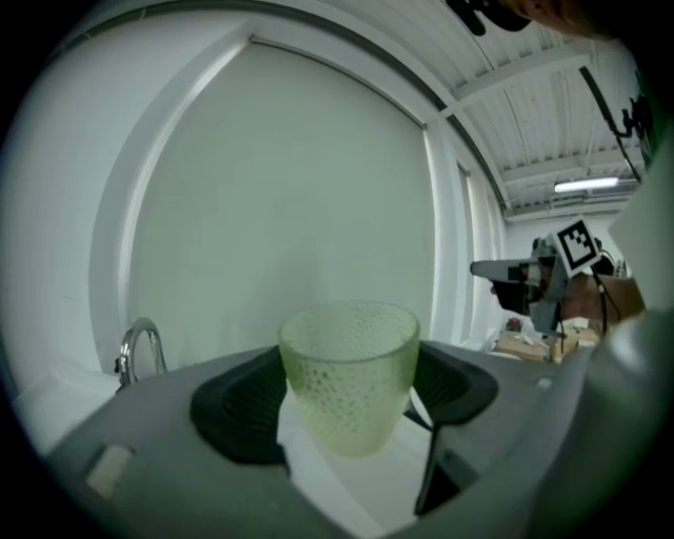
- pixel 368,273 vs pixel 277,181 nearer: Pixel 277,181.
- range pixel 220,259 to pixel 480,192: 2757 millimetres.
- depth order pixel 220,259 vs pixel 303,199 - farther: Pixel 303,199.
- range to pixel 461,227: 1061 millimetres.
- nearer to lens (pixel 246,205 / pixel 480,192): Pixel 246,205.
